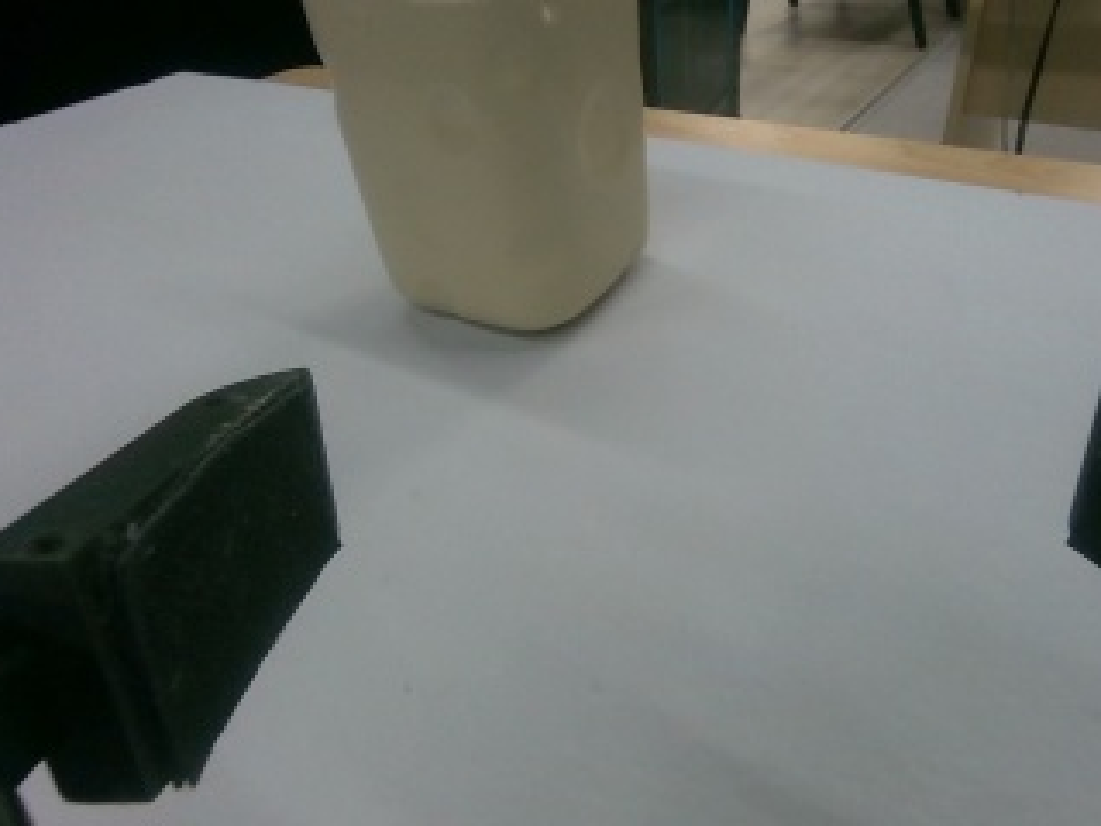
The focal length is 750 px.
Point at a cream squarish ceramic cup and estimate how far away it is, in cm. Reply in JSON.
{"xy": [490, 115], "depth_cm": 20.8}
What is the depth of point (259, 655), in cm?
7.5
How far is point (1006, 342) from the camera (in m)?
0.239
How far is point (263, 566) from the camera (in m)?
0.075
